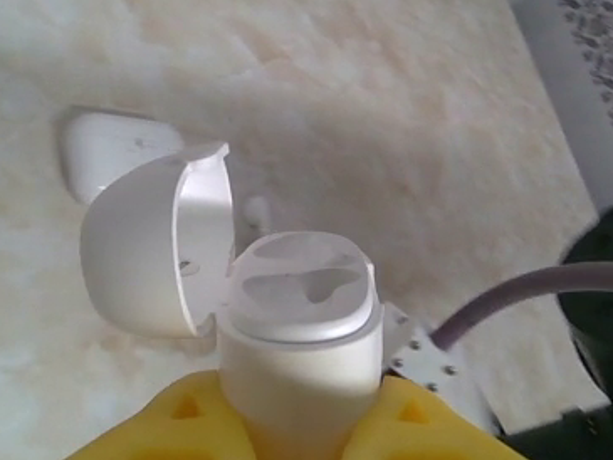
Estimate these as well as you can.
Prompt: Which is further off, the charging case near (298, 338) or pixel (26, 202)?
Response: pixel (26, 202)

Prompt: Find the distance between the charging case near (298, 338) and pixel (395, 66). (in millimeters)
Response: 498 millimeters

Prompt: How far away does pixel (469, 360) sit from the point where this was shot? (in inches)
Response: 18 inches

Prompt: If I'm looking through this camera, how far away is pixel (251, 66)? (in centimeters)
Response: 41 centimeters

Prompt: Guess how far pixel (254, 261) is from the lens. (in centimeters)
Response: 9 centimeters

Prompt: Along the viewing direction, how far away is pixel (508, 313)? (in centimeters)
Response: 52 centimeters

